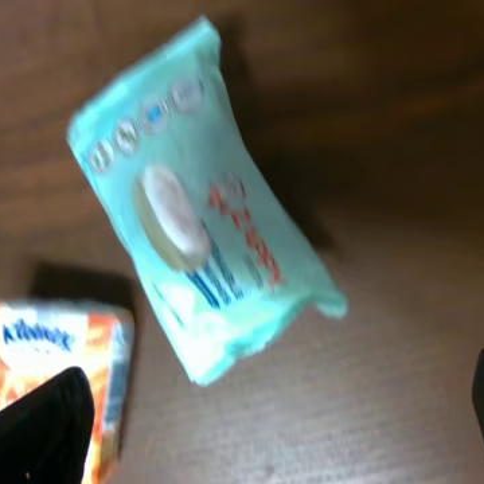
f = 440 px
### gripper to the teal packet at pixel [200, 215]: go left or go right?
Left.

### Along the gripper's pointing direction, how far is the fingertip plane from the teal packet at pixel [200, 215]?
75mm.

